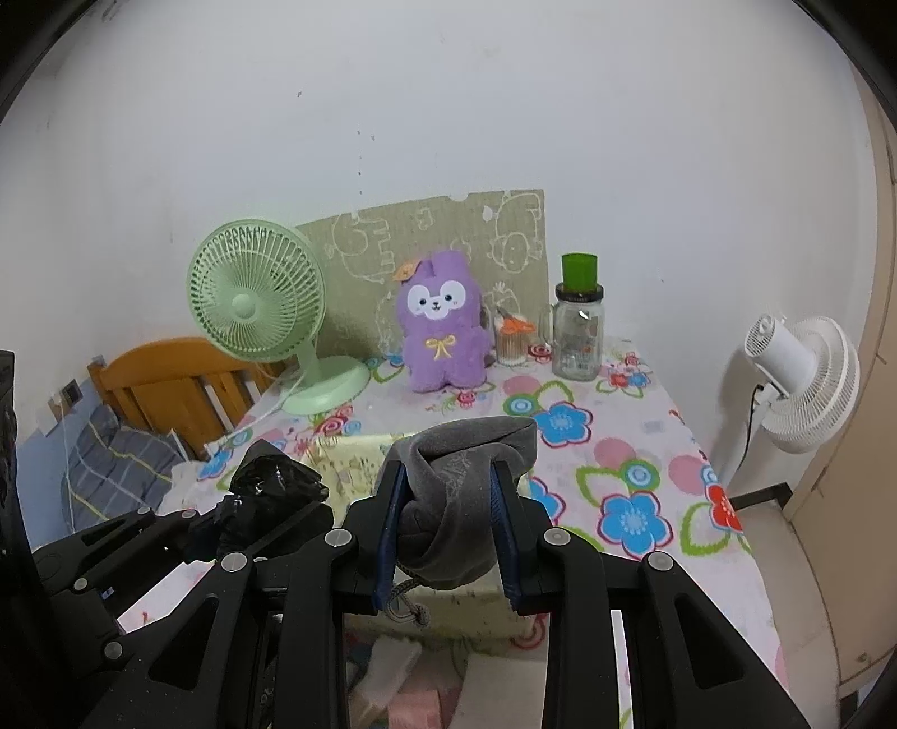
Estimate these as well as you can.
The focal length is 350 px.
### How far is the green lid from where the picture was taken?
427 mm

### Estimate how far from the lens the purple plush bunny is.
506 mm

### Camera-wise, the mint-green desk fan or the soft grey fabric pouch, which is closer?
the soft grey fabric pouch

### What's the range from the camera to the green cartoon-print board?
521 mm

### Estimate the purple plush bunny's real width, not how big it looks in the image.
127 mm

